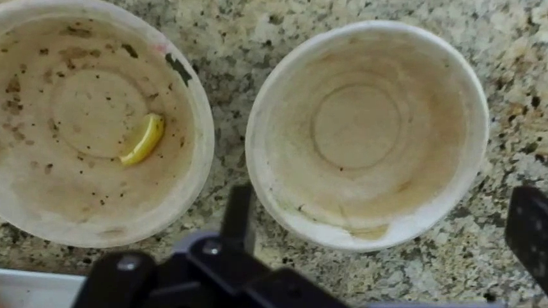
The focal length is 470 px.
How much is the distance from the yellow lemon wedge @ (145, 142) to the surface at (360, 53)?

8.0 inches

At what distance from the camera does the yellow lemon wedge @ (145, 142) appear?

16.4 inches

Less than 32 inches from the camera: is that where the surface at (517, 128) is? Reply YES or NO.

YES

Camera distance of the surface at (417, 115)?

17.5 inches

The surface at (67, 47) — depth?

15.9 inches

